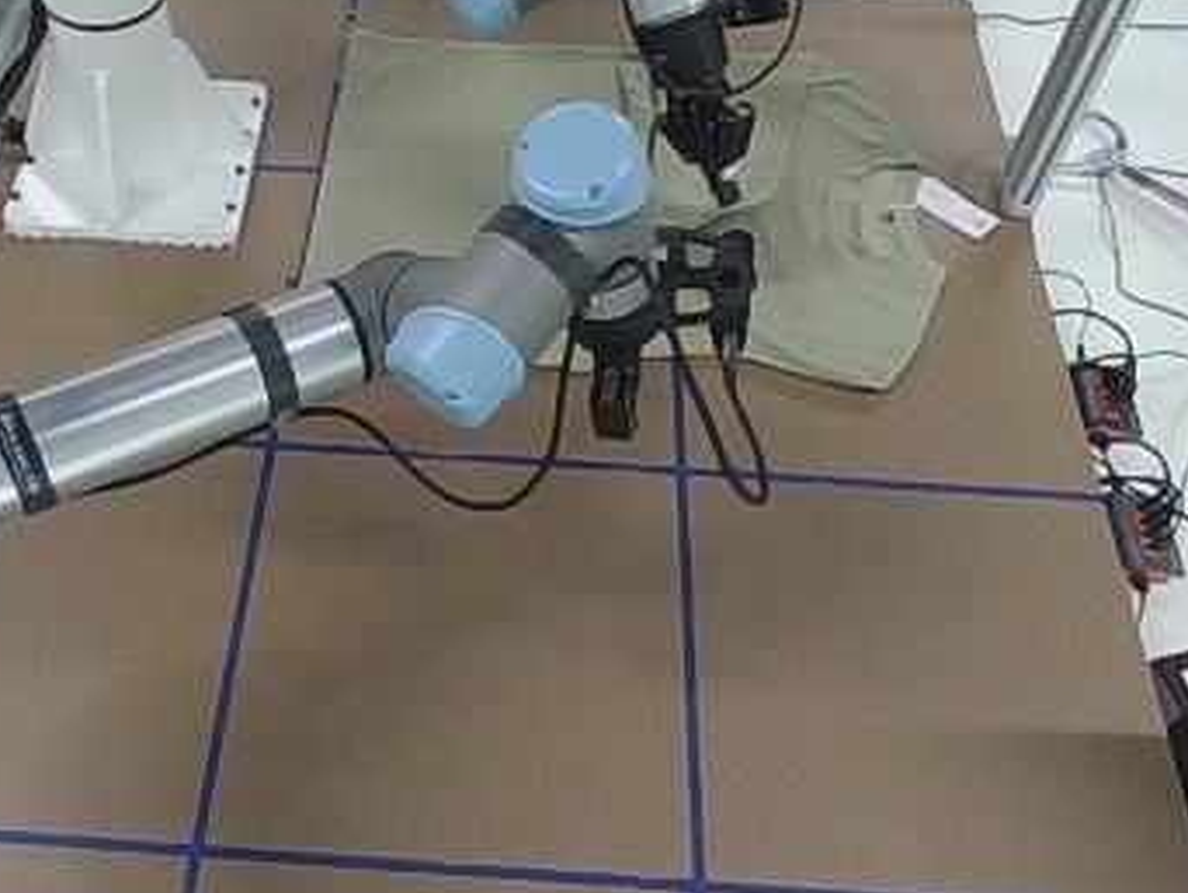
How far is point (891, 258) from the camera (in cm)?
139.2
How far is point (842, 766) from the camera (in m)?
1.06
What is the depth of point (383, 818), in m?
1.04
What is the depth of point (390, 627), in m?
1.14
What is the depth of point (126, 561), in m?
1.18
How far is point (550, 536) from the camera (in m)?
1.19
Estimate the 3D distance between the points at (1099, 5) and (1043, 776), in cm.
73.0
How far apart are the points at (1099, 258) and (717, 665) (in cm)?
83.0
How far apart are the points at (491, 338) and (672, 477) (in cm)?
53.9
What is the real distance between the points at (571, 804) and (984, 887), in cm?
32.7
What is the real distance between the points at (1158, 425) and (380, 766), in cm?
94.7
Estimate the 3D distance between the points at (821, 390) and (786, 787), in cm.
43.4
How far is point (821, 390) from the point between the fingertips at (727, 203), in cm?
21.6
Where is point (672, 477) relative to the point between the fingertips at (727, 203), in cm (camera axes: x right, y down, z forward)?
-5.4, 26.4, -0.4
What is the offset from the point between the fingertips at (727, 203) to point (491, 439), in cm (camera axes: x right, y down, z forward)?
-22.6, 22.6, 2.4
